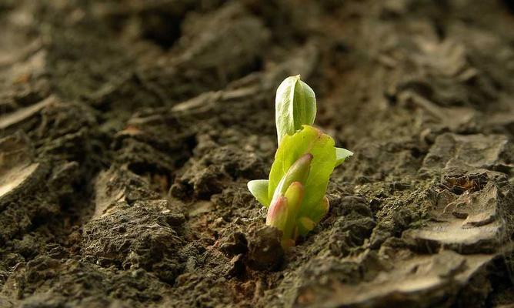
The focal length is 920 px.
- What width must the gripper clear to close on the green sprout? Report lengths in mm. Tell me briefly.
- Approximately 19 millimeters.
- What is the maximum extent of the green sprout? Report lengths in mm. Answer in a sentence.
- I make the green sprout about 30 millimeters.
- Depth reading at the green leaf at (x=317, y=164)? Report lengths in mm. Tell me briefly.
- 161 millimeters from the camera.
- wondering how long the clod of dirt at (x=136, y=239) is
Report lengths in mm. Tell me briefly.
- close to 18 millimeters
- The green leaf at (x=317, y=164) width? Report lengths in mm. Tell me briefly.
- 11 millimeters wide.
